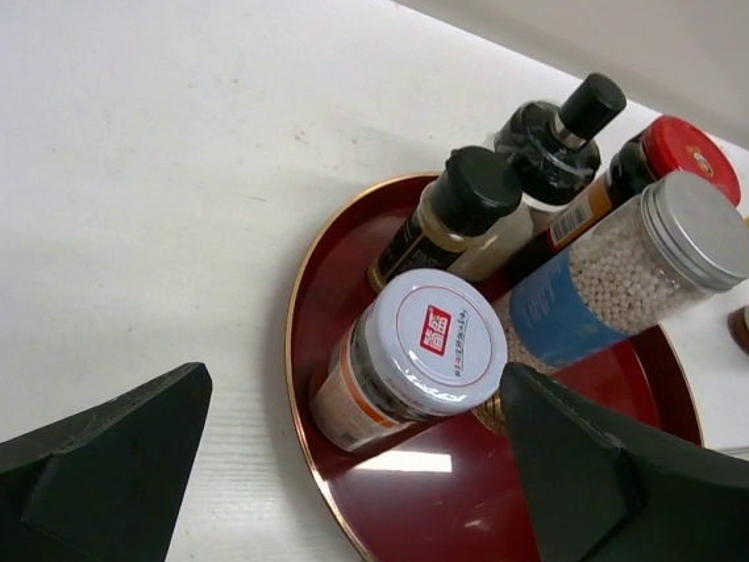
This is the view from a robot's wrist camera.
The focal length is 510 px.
how far ahead of the gripper tips is the white-capped jar at x=421, y=357 along its axis
(in centimeters) Number only.
Answer:
3.2
what's the side-to-side gap from the fingers to the white-capped jar at x=421, y=357
(in centimeters) Number only. Use signs: + is right.
Answer:
+2.5
Looking down the gripper's axis, how far ahead of the tips is the red tray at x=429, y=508 in centimeters? Number only.
Answer:
1.4
In this image, how far are the gripper's fingertips from the black-capped bottle at x=477, y=191 in centimeters? Number only.
Answer:
12.8
Which way must you shift to be aligned with the red tray: left or right?
Answer:
right
